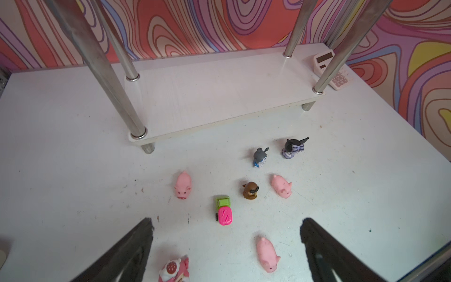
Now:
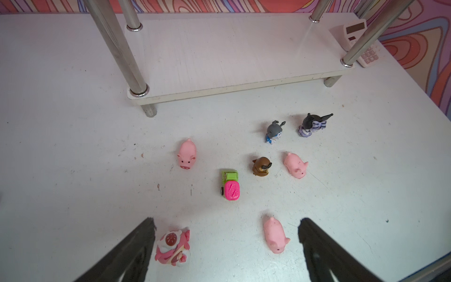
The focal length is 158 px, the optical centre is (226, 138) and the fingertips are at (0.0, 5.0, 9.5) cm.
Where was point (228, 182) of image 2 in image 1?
[221, 208]
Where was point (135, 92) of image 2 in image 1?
[135, 135]
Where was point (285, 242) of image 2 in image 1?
[276, 261]
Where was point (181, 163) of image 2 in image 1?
[178, 194]
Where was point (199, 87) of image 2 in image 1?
[190, 125]
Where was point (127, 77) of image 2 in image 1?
[128, 124]
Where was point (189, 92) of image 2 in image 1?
[182, 130]
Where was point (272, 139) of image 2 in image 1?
[259, 163]
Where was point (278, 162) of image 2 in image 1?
[266, 184]
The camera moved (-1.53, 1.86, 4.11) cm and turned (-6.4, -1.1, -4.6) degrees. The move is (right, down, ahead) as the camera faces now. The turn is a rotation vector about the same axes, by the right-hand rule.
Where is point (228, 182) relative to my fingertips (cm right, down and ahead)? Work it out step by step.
Same point in image 1: (221, 208)
Lens distortion: small
Without the rotation = (221, 208) rotated by (6.4, 1.1, 4.6) degrees = (220, 187)
Disparity in x = 220 - 228 = -8 px, too small to triangulate
Depth: about 26.0 cm
Right of the camera: about 0.4 cm
Down from the camera: about 6.8 cm
From the fingertips = (right, down, depth) - fingertips = (0.4, 6.8, 26.0) - (0.0, 5.0, 9.5) = (0.4, 1.8, 16.5) cm
If I closed now, would that point be between the fingertips? no
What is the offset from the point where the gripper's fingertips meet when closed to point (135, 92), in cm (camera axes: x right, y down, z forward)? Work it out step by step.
Same point in image 1: (135, 135)
Lens distortion: small, but non-square pixels can throw off triangulation
Depth: about 25.5 cm
Right of the camera: about -14.7 cm
Down from the camera: about -7.0 cm
From the fingertips = (right, down, depth) - fingertips = (-14.7, -7.0, 25.5) - (0.0, 5.0, 9.5) = (-14.7, -12.0, 16.0) cm
If I closed now, would that point be between the fingertips? no
